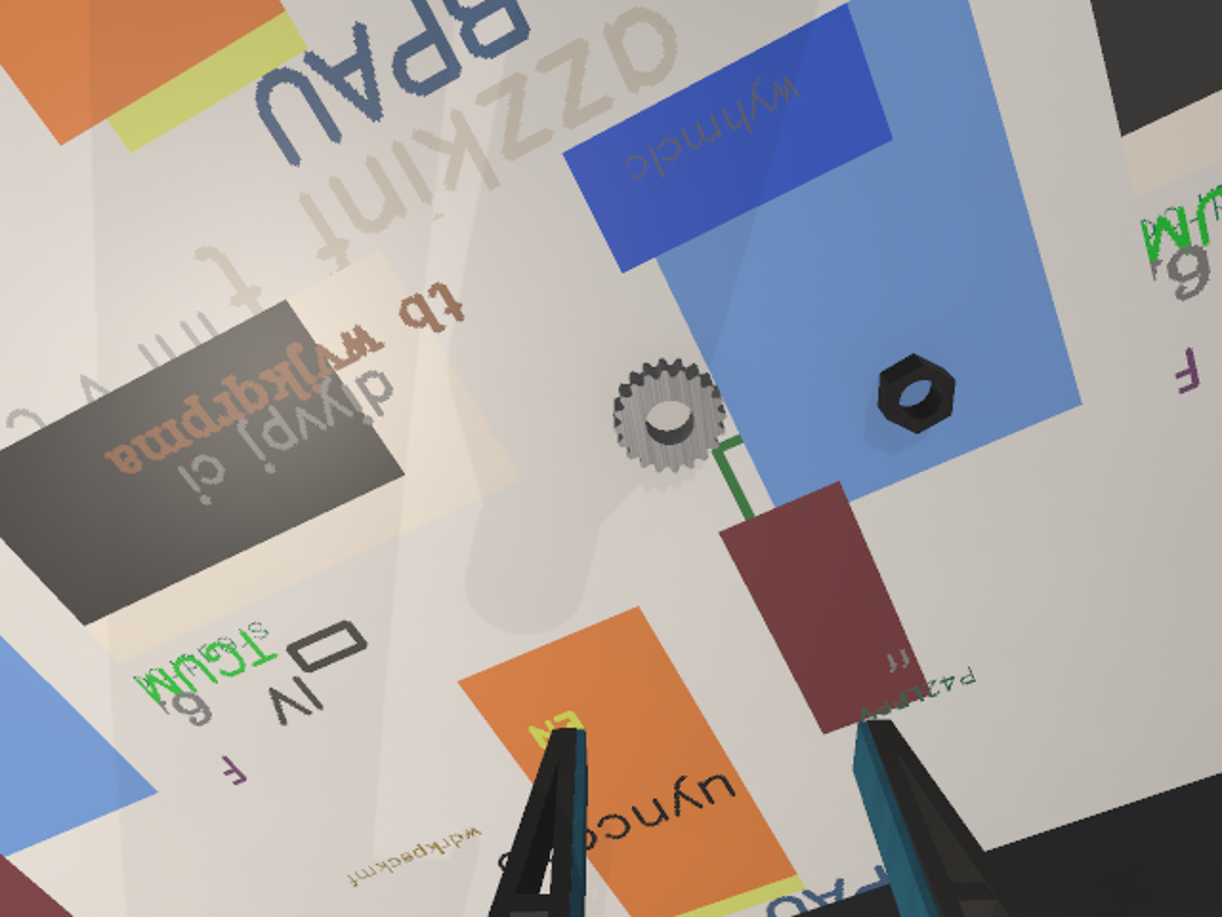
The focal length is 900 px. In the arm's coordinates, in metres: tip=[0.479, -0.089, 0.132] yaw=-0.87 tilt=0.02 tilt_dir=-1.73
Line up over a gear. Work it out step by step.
Gear: at (680, 438)
Spot straight below the gripper: (661, 403)
Offset right in the image ≈ 0.004 m
Offset up in the image ≈ -0.006 m
Image right, in the arm's axes = (cos(yaw), sin(yaw)) = (cos(-0.87), sin(-0.87)) = (0.645, -0.764)
Image up, in the arm's axes = (-sin(yaw), cos(yaw)) = (0.764, 0.645)
Move = offset right · image right + offset up · image up = 0.004 · (0.645, -0.764) + (-0.006) · (0.764, 0.645) = (-0.002, -0.007) m
Goal = tip + move = (0.479, -0.089) + (-0.002, -0.007) = (0.477, -0.096) m
Distance to move = √((-0.002)² + (-0.007)²) = 0.007 m
Lined up before the move (within 0.02 m)? 0.007 < 0.02, so yes
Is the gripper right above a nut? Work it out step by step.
Nut: at (928, 405)
Spot straight below the gripper: (661, 403)
Offset right in the image ≈ 0.067 m
Offset up in the image ≈ -0.001 m
Image right, in the arm's axes = (cos(yaw), sin(yaw)) = (cos(-0.87), sin(-0.87)) = (0.645, -0.764)
Image up, in the arm's axes = (-sin(yaw), cos(yaw)) = (0.764, 0.645)
Move = offset right · image right + offset up · image up = 0.067 · (0.645, -0.764) + (-0.001) · (0.764, 0.645) = (0.042, -0.052) m
Goal = tip + move = (0.479, -0.089) + (0.042, -0.052) = (0.521, -0.141) m
Distance to move = √(0.042² + (-0.052)²) = 0.067 m
Lined up (within 0.02 m)? 0.067 ≥ 0.02, so no
